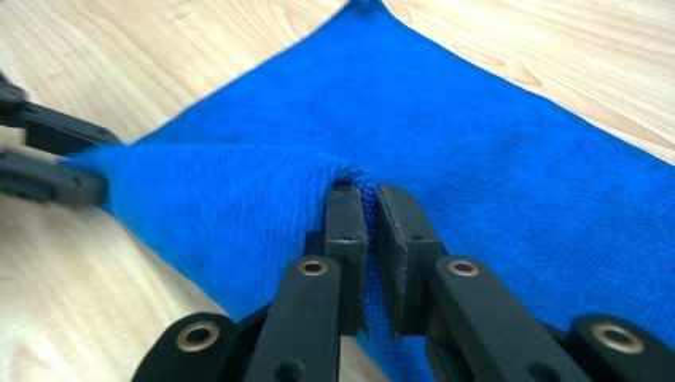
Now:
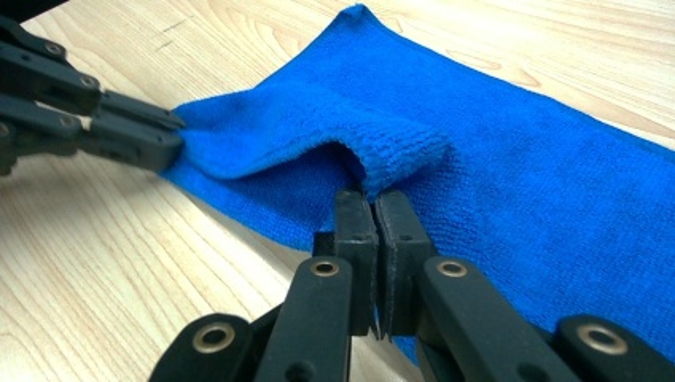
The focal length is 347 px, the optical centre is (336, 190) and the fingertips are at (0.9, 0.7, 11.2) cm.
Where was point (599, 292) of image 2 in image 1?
[569, 283]
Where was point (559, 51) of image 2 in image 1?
[563, 54]
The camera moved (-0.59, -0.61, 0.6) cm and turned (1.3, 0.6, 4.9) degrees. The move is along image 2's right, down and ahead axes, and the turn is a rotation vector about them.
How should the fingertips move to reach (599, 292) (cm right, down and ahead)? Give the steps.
Same point in image 1: (569, 283)
Lens distortion: small
Corrected for the turn = (569, 283) rotated by (-1.3, -0.6, -4.9) degrees = (572, 271)
Parallax in x = 572 − 599 = -27 px
Pixels from centre = 572 − 336 = 236 px
Depth = (focal length × move right − pixels from centre × move ahead) / parallax = (347 × (-0.59) − 236 × 0.6) / (-27) = (-204.73 − 141.6) / (-27) = -346.33 / (-27) = 12.8 cm
Right of the camera = (x − centre x) × depth / focal length = (599 − 336) × 12.8 / 347 = 9.7 cm
Down from the camera = (y − centre y) × depth / focal length = (292 − 190) × 12.8 / 347 = 3.8 cm
Offset = (right, down, depth) − fingertips = (9.7, 3.8, 12.8) − (0.9, 0.7, 11.2) = (8.8, 3.1, 1.6) cm
Would closing now pinch that exact spot? no
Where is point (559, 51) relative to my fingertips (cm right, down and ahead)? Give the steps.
Same point in image 1: (563, 54)
Lens distortion: small
Corrected for the turn = (563, 54) rotated by (-1.3, -0.6, -4.9) degrees = (544, 45)
Parallax in x = 544 − 559 = -15 px
Pixels from centre = 544 − 336 = 208 px
Depth = (focal length × move right − pixels from centre × move ahead) / parallax = (347 × (-0.59) − 208 × 0.6) / (-15) = (-204.73 − 124.8) / (-15) = -329.53 / (-15) = 22.0 cm
Right of the camera ≈ 14.3 cm
Down from the camera ≈ -8.9 cm
Offset = (right, down, depth) − fingertips = (14.3, -8.9, 22.0) − (0.9, 0.7, 11.2) = (13.4, -9.6, 10.8) cm
Would closing now pinch that exact spot? no
